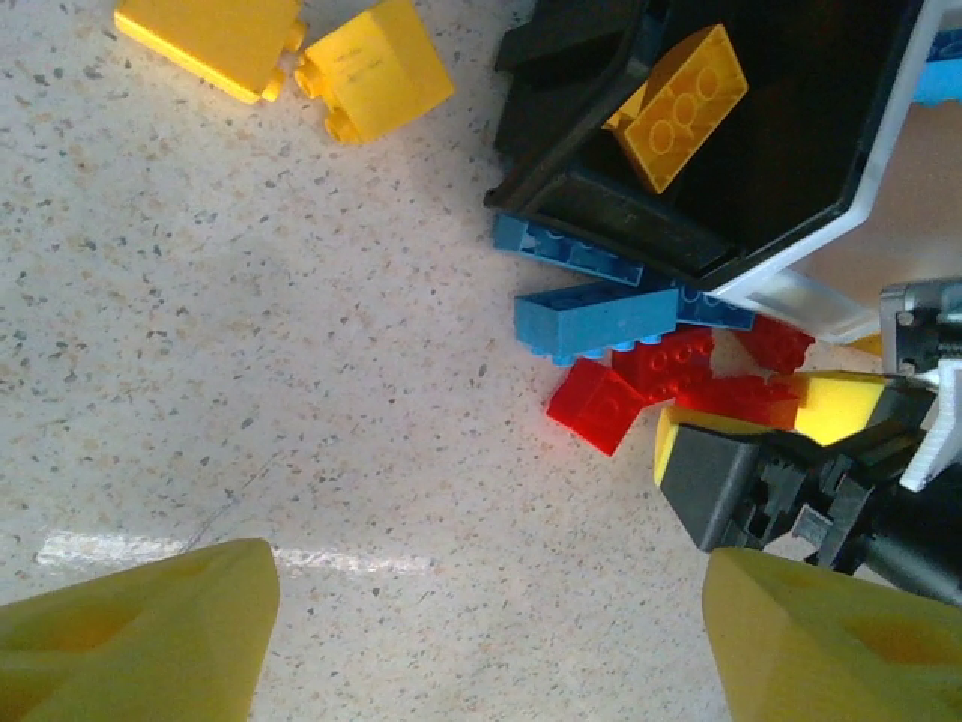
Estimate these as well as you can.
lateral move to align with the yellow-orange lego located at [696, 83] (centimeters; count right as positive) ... 8
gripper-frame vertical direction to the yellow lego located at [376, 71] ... up
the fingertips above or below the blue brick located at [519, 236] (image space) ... below
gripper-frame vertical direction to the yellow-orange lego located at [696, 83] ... up
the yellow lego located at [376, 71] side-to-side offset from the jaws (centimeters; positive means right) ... -3
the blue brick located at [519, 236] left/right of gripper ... right
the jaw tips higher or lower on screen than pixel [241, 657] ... higher
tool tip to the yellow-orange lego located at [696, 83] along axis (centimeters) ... 19
